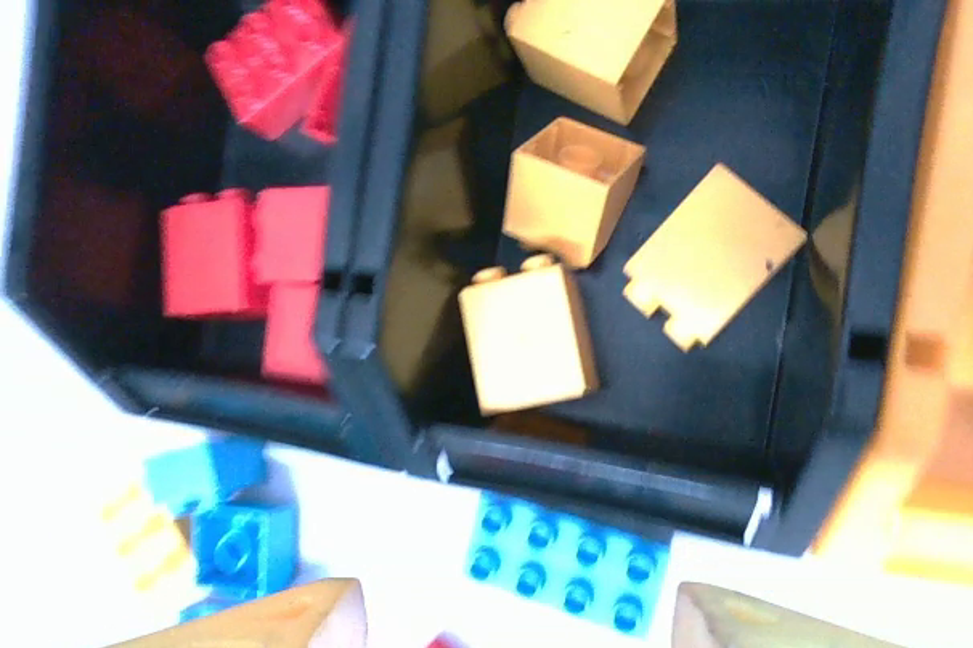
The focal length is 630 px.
Were the photo printed and hung upside down on a wall, which of the yellow-orange lego at column 572, row 180 or the blue brick at column 601, row 573 would be seen nearer the ceiling?
=> the blue brick
Slicing the image top to bottom at a point between the red lego at column 204, row 231 and the yellow-orange lego at column 572, row 180, would the red lego at column 204, row 231 be in the left or right half?
=> left
After a left-right flip of the picture, where would the blue brick at column 601, row 573 sit relative to the red lego at column 204, row 231: right or left?
=> left
